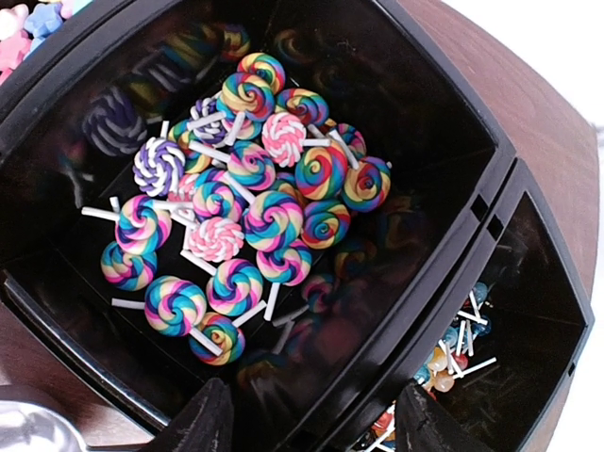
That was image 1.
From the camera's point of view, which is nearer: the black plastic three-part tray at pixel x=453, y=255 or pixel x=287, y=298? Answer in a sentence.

The nearer to the camera, of the black plastic three-part tray at pixel x=453, y=255 and pixel x=287, y=298, is the black plastic three-part tray at pixel x=453, y=255.

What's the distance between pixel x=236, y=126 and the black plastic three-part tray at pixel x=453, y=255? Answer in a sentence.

The distance separating pixel x=236, y=126 and the black plastic three-part tray at pixel x=453, y=255 is roughly 0.100 m.

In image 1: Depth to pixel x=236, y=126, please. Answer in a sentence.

The depth of pixel x=236, y=126 is 0.131 m.

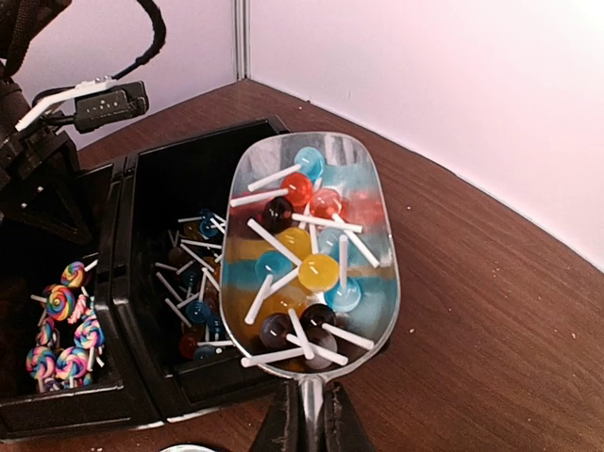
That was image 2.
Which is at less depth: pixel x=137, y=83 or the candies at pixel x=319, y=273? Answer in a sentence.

Of pixel x=137, y=83 and the candies at pixel x=319, y=273, the camera is closer to the candies at pixel x=319, y=273.

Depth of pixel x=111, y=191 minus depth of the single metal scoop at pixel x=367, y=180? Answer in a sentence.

Along the optical axis, pixel x=111, y=191 is offset behind the single metal scoop at pixel x=367, y=180 by 0.055 m.

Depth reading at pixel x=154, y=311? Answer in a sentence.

Seen from the camera, pixel x=154, y=311 lies at a depth of 0.147 m.

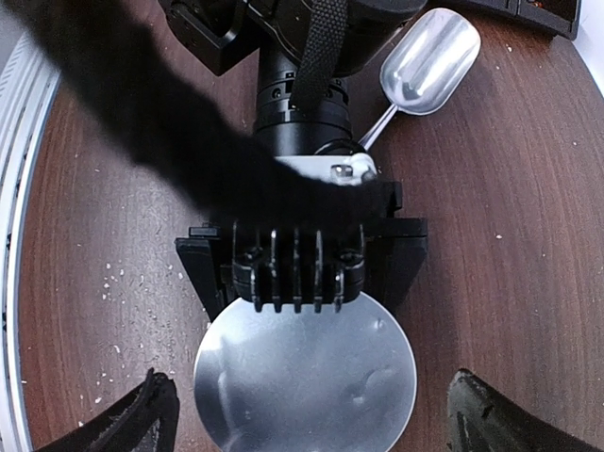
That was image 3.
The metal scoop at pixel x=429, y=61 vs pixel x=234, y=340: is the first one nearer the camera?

Nope.

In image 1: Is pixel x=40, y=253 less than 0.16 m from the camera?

Yep.

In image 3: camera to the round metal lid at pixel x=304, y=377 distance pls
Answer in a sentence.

The estimated depth of the round metal lid at pixel x=304, y=377 from the camera is 0.105 m.

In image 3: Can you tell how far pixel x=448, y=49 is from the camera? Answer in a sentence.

From where the picture was taken, pixel x=448, y=49 is about 0.222 m away.

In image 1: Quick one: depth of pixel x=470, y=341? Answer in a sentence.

Measured from the camera, pixel x=470, y=341 is 0.161 m away.

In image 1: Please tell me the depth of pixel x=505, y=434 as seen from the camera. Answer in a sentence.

Judging by eye, pixel x=505, y=434 is 0.118 m from the camera.

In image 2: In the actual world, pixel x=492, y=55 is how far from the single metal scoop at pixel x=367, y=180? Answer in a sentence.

Pixel x=492, y=55 and the single metal scoop at pixel x=367, y=180 are 0.403 m apart.

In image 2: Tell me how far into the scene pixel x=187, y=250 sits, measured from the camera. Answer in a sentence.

The distance from the camera to pixel x=187, y=250 is 0.224 m.

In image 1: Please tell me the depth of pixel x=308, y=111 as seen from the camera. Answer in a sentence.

The z-distance from the camera to pixel x=308, y=111 is 0.143 m.

